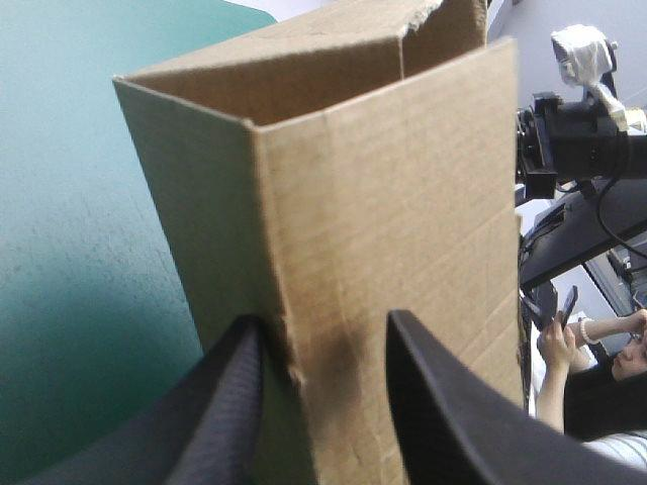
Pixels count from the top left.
> Given the wrist camera frame, should the end effector be moved up or down to point directly at the box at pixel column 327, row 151? Tell me briefly.
Needs to go up.
